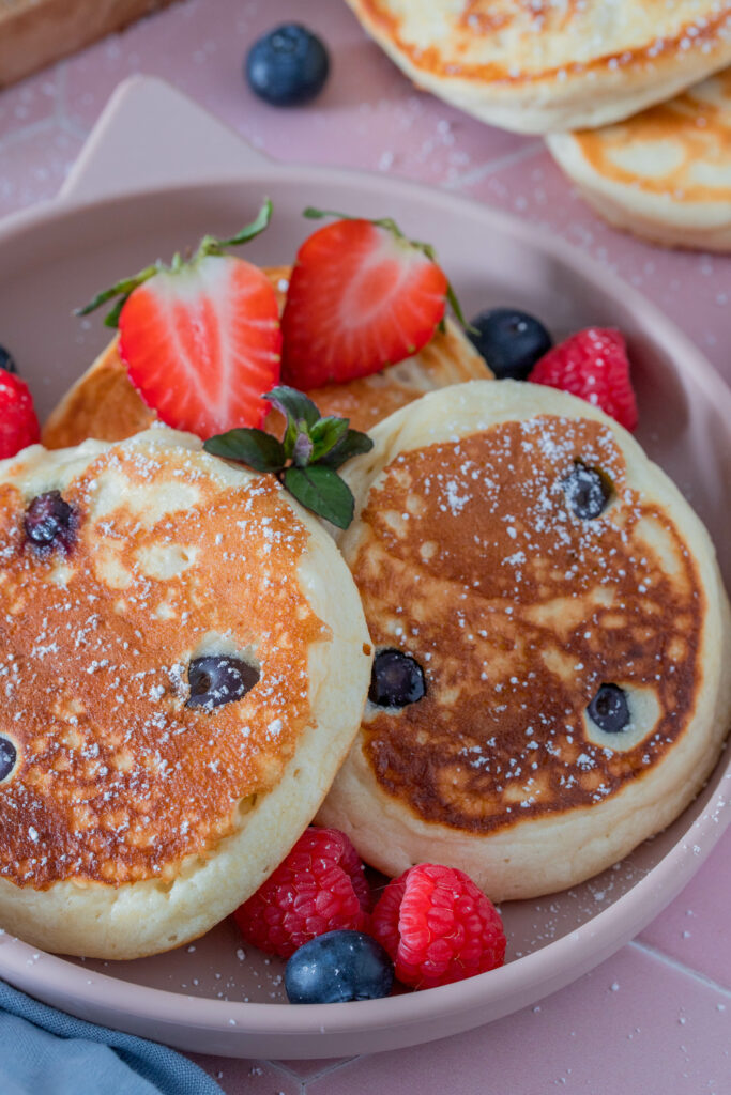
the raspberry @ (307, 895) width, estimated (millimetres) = 21
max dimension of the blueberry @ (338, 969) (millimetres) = 16
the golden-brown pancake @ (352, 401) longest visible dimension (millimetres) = 79
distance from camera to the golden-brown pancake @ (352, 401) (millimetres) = 308
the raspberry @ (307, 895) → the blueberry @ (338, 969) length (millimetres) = 13
